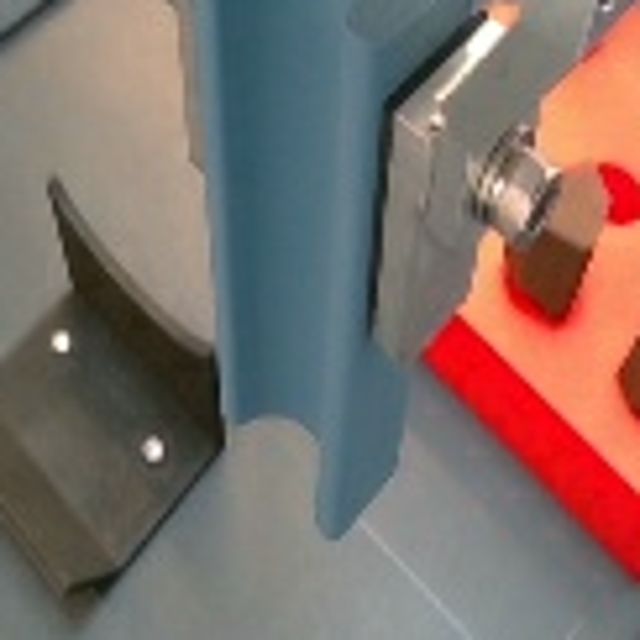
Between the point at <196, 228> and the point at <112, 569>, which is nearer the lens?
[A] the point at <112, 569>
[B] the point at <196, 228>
A
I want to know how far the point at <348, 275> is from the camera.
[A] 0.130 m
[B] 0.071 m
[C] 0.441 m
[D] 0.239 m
A
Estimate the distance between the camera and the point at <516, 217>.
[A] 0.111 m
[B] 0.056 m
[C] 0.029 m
A
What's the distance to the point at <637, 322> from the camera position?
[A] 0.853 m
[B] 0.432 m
B
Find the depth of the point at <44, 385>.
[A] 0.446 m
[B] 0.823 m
A
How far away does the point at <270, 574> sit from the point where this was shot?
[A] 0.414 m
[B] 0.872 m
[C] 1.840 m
A
